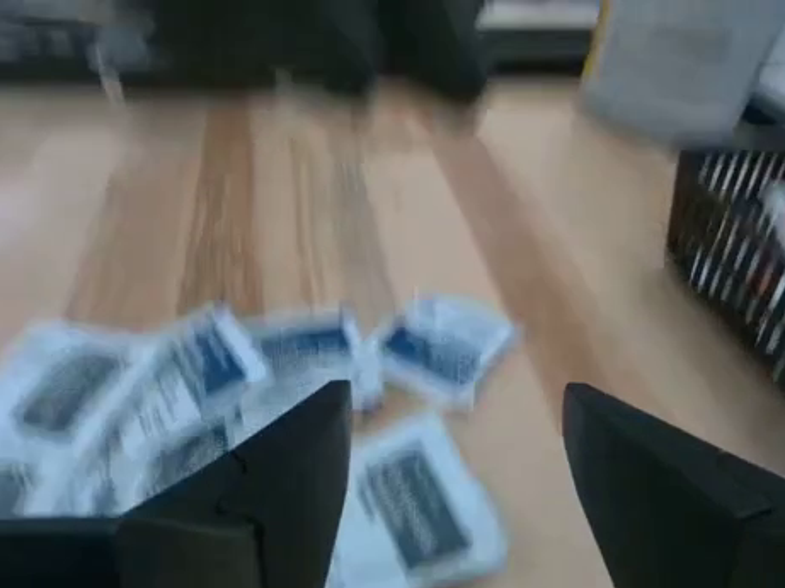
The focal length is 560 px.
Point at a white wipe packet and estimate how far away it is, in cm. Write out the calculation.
Pixel: (445, 341)
Endpoints: (394, 322), (488, 369)
Size in pixels = √((488 − 394)² + (369 − 322)²) = 105 px
Actual size ≈ 4.2 cm
Distance from the camera = focal length × actual size ÷ size in pixels = 560 × 4.2 ÷ 105 = 22.4 cm
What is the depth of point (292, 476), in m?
0.071
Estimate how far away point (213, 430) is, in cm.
17.7
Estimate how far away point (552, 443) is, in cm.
18.5
